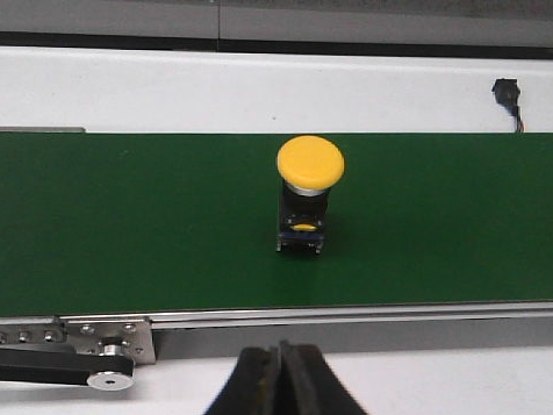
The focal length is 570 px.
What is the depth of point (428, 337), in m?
0.424
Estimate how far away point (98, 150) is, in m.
0.408
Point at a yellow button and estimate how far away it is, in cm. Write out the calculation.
Position in the image: (310, 162)
Endpoints: (277, 162), (343, 162)
Span in pixels = 343 - 277 = 66 px
Real span ≈ 3.6 cm
Depth = focal length · real span / span in pixels = 570 · 3.6 / 66 = 31.1 cm
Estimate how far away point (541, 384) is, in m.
0.410
